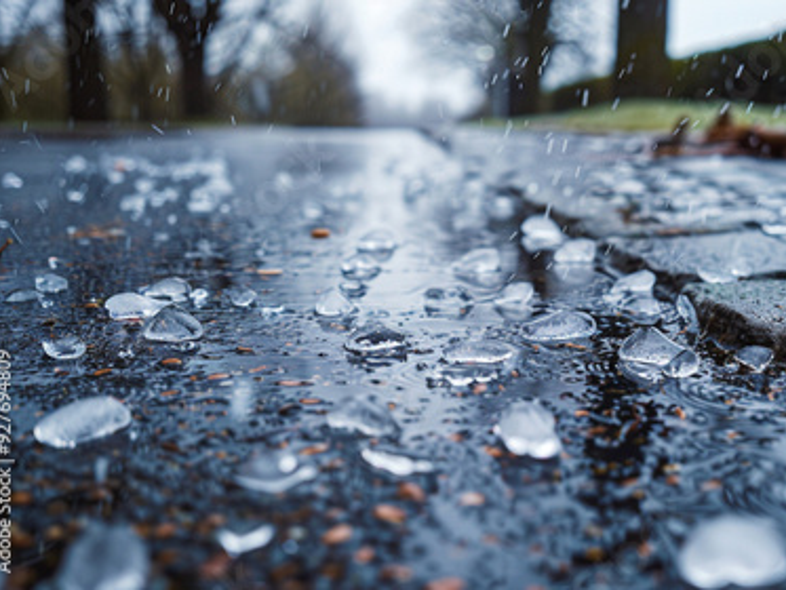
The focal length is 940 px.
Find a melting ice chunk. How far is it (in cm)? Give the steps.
Location: (83, 422)
Edges: (34, 435), (127, 409)
Size in the image = √((127 − 34)² + (435 − 409)²) = 97 px
Real size ≈ 2.9 cm
Distance = focal length × real size / size in the image = 940 × 2.9 / 97 = 28.1 cm
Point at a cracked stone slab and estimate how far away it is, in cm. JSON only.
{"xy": [713, 256], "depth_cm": 47.5}
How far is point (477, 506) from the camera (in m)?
0.258
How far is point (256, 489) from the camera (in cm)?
26.1
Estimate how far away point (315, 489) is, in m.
0.262
